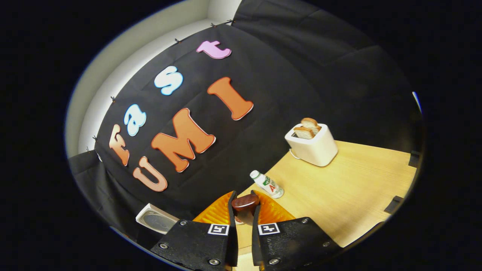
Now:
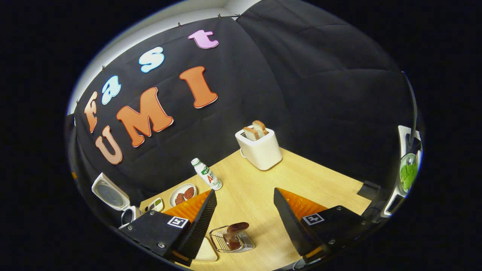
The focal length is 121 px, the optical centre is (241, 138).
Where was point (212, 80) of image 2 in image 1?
[242, 89]
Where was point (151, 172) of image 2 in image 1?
[202, 192]
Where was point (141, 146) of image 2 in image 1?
[186, 170]
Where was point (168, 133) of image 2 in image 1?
[212, 151]
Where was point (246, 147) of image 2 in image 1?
[302, 147]
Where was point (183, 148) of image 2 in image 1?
[231, 163]
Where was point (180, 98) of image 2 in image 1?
[215, 113]
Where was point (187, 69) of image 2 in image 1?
[212, 82]
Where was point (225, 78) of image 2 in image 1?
[253, 84]
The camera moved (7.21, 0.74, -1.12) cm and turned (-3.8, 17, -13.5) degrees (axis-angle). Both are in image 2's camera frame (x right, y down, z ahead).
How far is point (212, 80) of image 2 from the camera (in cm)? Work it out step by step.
In image 1: (242, 89)
Lens distortion: too large to triangulate
Depth by eye ≈ 66.6 cm
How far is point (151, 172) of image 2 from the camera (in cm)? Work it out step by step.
In image 1: (202, 192)
Lens distortion: too large to triangulate
Depth by eye ≈ 65.7 cm
